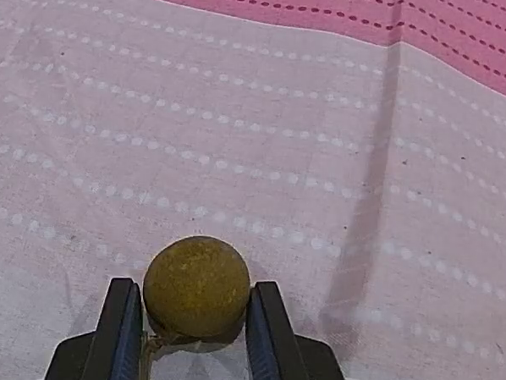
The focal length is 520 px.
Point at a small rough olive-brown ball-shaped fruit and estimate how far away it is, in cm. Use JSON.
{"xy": [195, 290], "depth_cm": 11.2}
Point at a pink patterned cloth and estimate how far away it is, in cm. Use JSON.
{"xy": [278, 134], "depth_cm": 16.5}
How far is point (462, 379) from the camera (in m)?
0.109
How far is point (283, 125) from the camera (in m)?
0.168
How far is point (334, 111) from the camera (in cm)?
17.2
